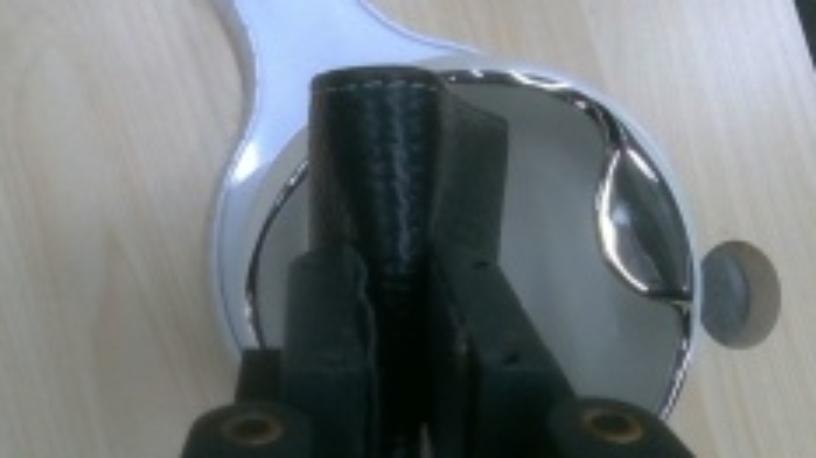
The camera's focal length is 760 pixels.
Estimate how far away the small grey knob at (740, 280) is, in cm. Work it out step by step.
True size ≈ 4.8 cm
Edge pixels: (740, 242), (740, 347)
Size in pixels = 347 − 242 = 105 px
Distance = focal length × true size / size in pixels = 760 × 4.8 / 105 = 34.7 cm
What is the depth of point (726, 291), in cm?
34.6
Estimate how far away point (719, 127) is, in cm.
35.2
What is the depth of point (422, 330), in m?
0.10
